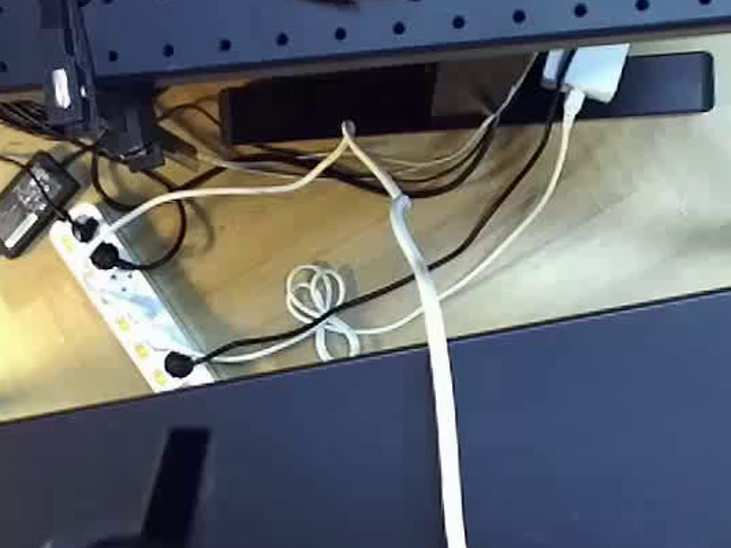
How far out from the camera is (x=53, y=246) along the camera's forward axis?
136.4 cm

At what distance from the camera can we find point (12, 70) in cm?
61.2

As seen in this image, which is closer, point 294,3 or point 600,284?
point 294,3

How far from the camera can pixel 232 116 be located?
1.251 m

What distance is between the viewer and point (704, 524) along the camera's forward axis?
1.776 feet

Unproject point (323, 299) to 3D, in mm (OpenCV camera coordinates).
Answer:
(-56, 35, 1299)

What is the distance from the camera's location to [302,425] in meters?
0.551

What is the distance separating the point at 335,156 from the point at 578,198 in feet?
1.018

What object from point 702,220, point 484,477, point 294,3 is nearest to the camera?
point 484,477

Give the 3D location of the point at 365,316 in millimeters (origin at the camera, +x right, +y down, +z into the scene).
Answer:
(-1, 56, 1300)

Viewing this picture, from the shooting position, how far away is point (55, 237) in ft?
4.229

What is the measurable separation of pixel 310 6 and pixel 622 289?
790 mm

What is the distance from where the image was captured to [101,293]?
50.38 inches

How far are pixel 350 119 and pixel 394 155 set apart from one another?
82 mm

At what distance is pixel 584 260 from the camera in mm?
1289

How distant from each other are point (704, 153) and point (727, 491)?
0.820 m

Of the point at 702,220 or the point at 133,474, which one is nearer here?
the point at 133,474

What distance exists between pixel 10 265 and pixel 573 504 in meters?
1.038

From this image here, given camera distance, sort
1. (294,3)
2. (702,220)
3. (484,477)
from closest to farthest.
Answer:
(484,477) → (294,3) → (702,220)

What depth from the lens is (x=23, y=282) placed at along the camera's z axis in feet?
4.503

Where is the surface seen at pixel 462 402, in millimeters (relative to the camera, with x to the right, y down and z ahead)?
(52, 70, 545)

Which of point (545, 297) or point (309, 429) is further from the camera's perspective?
point (545, 297)

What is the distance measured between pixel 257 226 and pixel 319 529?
79.7 centimetres
